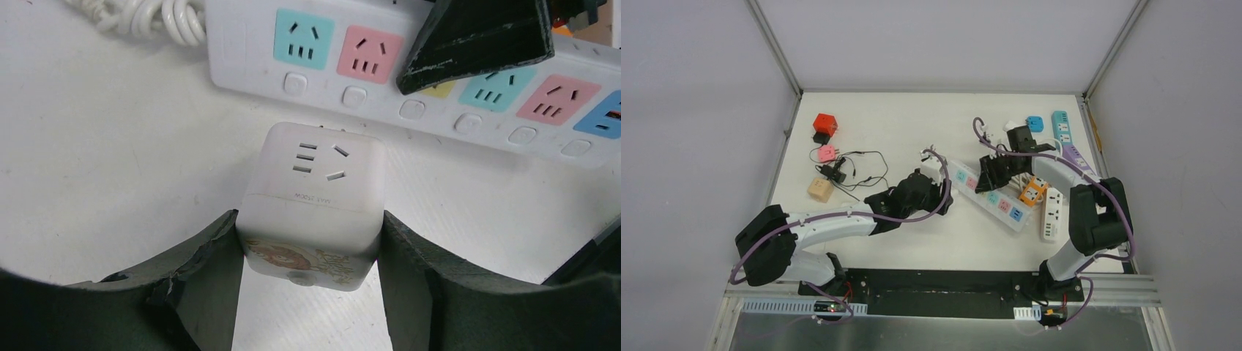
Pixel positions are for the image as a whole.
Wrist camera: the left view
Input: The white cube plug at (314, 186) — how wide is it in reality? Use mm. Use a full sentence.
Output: To fit around the white cube plug at (314, 186), the fingers should spread 57 millimeters.
